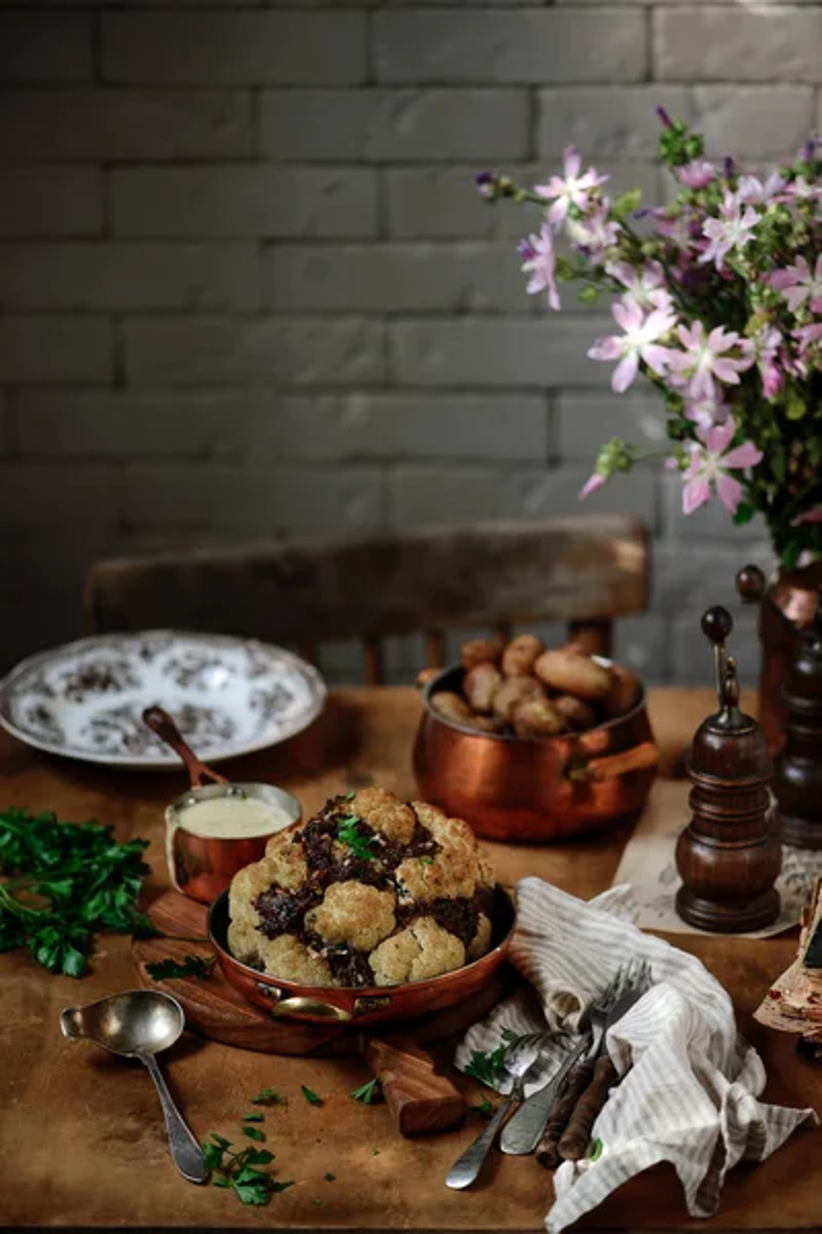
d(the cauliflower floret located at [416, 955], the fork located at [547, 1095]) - 0.12 m.
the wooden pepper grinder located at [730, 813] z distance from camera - 1.74 m.
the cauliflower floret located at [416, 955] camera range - 1.59 m.
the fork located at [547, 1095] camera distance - 1.54 m.
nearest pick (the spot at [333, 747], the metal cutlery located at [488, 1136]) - The metal cutlery located at [488, 1136].
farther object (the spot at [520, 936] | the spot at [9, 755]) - The spot at [9, 755].
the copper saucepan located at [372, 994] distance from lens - 1.57 m.
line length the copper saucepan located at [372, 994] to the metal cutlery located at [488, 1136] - 0.12 m.
